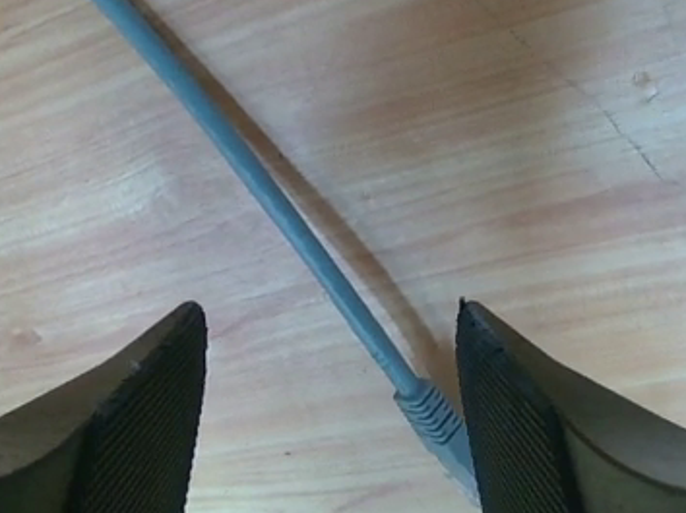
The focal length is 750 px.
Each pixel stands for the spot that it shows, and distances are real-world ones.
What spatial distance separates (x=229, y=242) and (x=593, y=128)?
0.094 m

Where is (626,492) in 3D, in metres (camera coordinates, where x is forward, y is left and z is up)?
(0.061, -0.023, -0.019)

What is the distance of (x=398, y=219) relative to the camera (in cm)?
18.4

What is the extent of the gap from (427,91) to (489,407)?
8.2 centimetres

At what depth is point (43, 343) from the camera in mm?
225

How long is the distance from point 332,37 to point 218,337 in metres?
0.090

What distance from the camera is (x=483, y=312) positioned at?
13.3 centimetres

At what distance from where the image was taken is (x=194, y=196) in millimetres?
193

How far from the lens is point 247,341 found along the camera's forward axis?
21.0 cm

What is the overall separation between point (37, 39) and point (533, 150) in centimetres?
12.3

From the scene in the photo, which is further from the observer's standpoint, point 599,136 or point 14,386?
point 14,386

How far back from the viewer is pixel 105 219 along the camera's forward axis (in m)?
0.201

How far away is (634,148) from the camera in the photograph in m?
0.165

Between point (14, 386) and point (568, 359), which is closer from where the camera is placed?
point (568, 359)

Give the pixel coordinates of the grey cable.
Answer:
(212,124)

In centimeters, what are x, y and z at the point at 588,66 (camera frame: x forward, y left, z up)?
(15.9, -5.3, 4.1)

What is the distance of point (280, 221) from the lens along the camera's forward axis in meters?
0.183

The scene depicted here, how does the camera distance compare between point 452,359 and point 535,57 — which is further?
point 452,359
